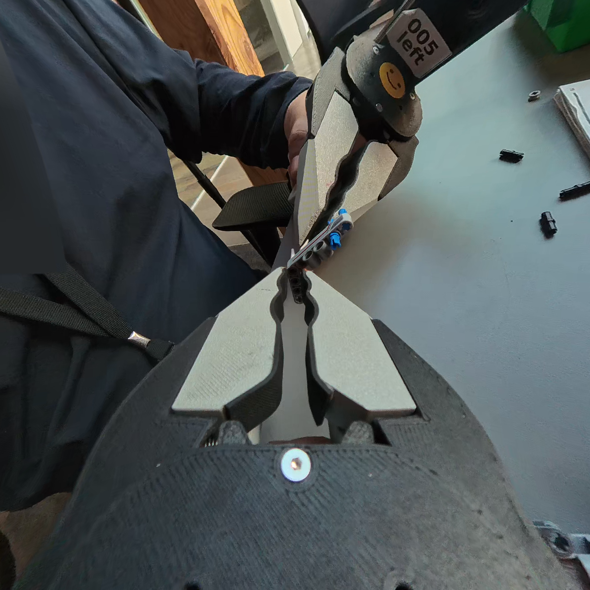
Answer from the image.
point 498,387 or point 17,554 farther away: Point 17,554
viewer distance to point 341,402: 6.7 cm
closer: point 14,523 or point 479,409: Point 479,409
